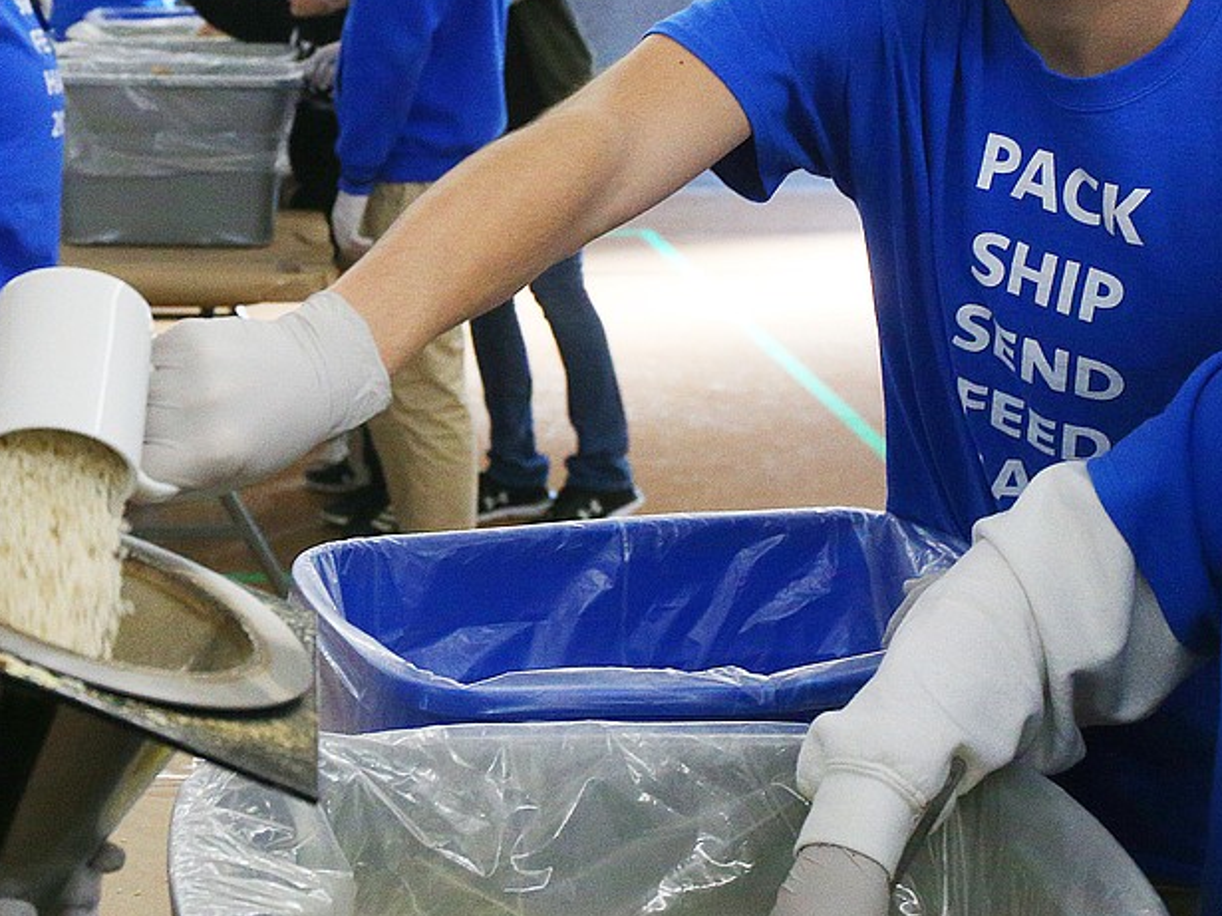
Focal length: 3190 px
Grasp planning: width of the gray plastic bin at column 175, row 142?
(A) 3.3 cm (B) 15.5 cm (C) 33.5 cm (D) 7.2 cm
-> C
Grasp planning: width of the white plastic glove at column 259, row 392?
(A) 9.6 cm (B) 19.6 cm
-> A
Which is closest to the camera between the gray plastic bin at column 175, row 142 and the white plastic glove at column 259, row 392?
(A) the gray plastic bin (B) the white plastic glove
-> B
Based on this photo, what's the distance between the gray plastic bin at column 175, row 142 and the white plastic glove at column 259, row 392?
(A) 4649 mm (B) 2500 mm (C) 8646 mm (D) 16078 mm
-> B
